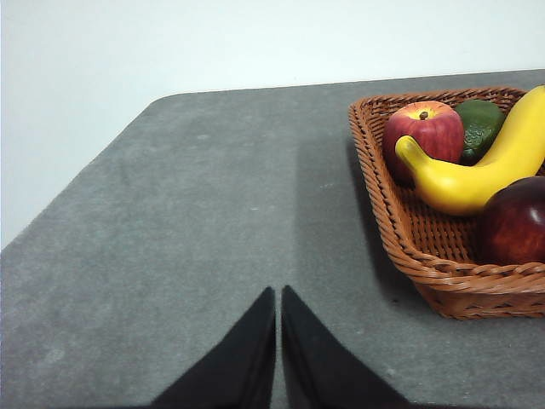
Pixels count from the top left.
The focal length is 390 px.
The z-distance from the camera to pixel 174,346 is 25cm.
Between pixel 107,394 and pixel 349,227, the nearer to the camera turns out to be pixel 107,394.
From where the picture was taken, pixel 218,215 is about 37cm away.
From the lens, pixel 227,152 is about 49cm away.
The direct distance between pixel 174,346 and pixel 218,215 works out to 15cm.
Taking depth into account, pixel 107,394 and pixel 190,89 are 58cm apart.
